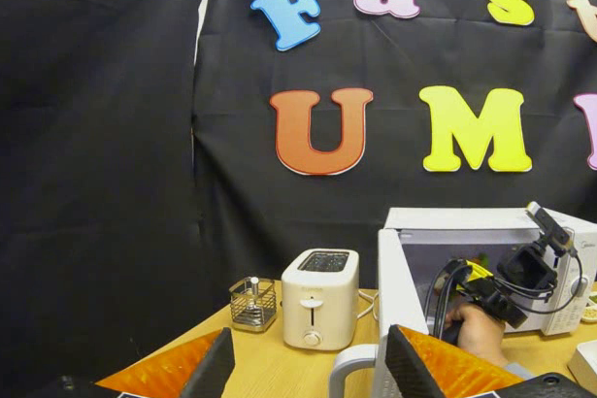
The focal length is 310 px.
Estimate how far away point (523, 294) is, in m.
0.331
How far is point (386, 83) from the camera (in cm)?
84.7
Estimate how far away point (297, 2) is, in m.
0.868
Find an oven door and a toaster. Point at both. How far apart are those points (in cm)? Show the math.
Oven door: pixel (385, 389), depth ≈ 15.9 cm
Toaster: pixel (320, 312), depth ≈ 46.5 cm
Difference across the image ≈ 7.8 cm
Depth difference = 46.5 - 15.9 = 30.6 cm
Total distance = √(difference across the image² + depth difference²) = √(7.8² + 30.6²) = 31.6 cm
